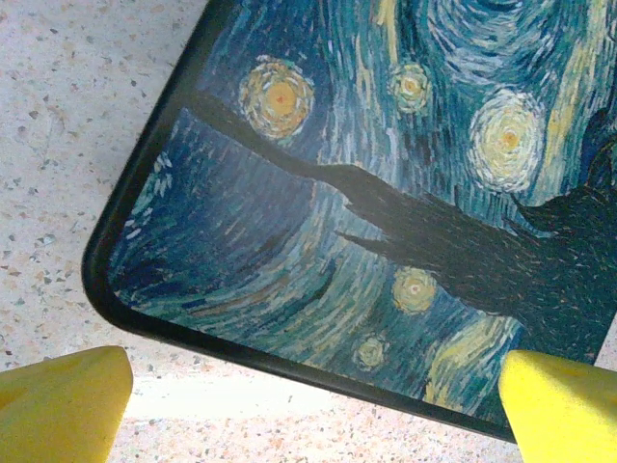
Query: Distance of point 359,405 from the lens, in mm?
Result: approximately 211 millimeters
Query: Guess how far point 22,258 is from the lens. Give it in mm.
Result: approximately 140 millimeters
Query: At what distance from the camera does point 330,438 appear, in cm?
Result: approximately 20.7 centimeters
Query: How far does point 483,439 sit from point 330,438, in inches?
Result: approximately 4.9 inches
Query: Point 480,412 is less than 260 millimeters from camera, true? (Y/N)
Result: Y
